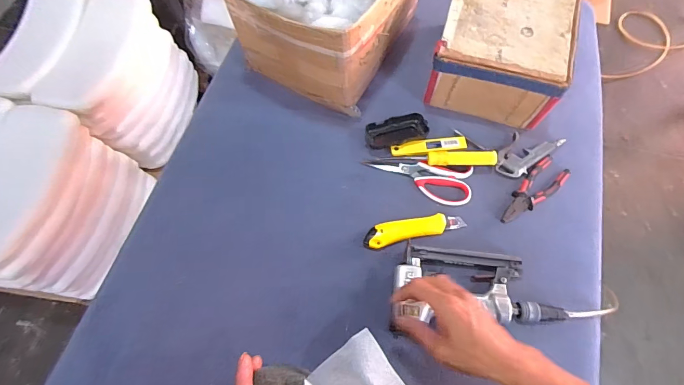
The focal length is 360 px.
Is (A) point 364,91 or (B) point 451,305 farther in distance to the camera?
(A) point 364,91

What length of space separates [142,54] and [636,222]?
189.7cm

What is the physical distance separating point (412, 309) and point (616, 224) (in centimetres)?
130.5

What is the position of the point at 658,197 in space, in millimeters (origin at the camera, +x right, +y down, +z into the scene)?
(1215, 19, 1367)

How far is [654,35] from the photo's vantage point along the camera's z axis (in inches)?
66.49

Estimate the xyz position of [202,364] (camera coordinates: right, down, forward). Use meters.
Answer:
(-0.223, 0.275, 0.569)

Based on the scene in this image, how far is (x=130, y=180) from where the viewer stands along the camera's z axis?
46.54 inches

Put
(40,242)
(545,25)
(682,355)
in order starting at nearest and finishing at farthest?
(545,25)
(40,242)
(682,355)

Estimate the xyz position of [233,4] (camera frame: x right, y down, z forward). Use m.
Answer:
(-0.171, -0.295, 0.560)

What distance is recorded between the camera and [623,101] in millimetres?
1561

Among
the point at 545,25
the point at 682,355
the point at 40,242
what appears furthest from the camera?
the point at 682,355

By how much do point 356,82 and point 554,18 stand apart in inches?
13.51

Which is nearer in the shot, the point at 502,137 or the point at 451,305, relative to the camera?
the point at 451,305

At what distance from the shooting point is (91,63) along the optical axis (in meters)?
1.196

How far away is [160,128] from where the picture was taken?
4.267 ft

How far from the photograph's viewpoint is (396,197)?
610mm

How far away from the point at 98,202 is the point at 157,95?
0.421 meters

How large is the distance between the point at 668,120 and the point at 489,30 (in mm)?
1514

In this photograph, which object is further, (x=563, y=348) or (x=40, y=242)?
(x=40, y=242)

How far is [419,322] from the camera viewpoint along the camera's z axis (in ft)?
1.301

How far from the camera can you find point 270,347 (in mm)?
565

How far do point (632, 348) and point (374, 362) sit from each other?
1.266m

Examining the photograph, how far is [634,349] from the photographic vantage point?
1.162 metres
